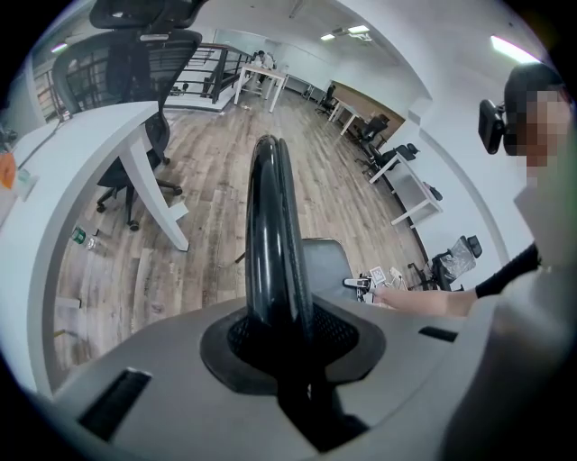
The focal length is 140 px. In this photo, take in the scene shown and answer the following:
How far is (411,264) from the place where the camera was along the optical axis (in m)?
1.565

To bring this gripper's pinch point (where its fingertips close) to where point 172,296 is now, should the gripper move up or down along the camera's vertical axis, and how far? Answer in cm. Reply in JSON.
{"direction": "down", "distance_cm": 33.6}

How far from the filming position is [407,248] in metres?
1.816

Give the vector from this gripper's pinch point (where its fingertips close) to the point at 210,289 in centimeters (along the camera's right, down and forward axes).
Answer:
(-45.1, 30.8, 57.8)

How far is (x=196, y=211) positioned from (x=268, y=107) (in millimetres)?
2984

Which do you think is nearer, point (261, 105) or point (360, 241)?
point (360, 241)

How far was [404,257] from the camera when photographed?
1657 millimetres

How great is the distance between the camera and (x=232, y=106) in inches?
74.06

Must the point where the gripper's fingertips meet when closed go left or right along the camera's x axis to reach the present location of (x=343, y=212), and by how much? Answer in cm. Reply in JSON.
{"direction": "right", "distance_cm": 65.5}

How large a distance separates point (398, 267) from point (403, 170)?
2450mm

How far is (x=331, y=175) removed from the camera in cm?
182.4

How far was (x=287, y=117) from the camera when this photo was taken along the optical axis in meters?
2.444

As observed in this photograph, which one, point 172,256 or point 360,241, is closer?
point 172,256

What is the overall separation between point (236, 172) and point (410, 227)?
3298 mm

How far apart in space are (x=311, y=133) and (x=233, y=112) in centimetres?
152.7

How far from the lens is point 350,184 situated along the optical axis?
6.363 feet

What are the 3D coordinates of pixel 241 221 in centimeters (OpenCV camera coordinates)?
(-33.8, -4.6, 97.1)

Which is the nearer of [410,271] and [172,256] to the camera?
[172,256]

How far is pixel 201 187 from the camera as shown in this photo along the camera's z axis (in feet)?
3.155

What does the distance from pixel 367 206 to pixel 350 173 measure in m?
0.711

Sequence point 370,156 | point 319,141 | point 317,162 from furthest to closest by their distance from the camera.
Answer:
point 370,156
point 319,141
point 317,162

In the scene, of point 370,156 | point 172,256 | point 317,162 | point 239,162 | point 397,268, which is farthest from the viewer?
point 370,156

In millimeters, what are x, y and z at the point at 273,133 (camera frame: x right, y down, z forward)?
(-202, -1417, 1811)

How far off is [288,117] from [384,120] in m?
2.399

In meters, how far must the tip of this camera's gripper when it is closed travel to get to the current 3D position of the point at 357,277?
1.262

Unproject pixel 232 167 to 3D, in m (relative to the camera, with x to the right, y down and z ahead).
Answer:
(-0.523, -0.577, 1.184)

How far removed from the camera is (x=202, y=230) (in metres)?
0.824
